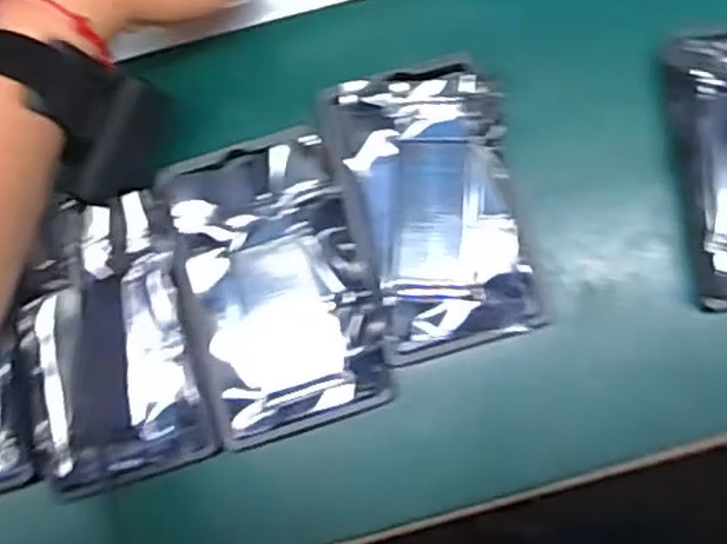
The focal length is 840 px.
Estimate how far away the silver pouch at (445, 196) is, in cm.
46.3
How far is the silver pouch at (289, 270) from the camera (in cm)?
45.8
